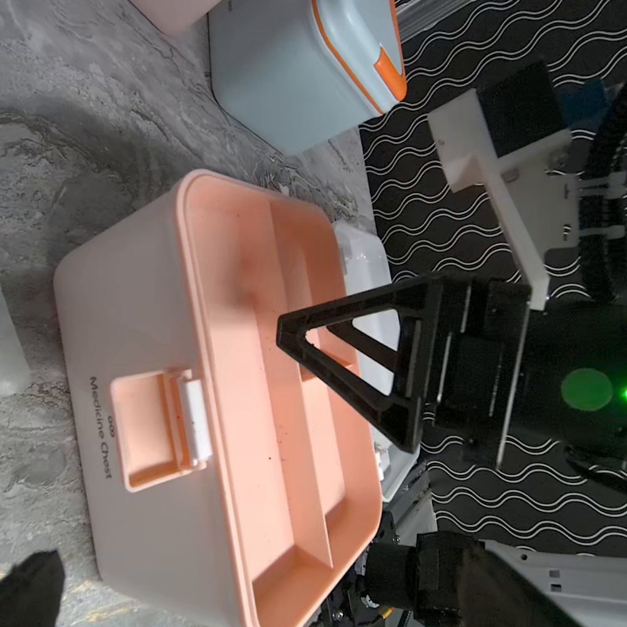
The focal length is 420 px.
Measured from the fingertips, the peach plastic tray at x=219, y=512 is 10 cm away.
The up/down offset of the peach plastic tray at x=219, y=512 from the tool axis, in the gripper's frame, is 6 cm down.
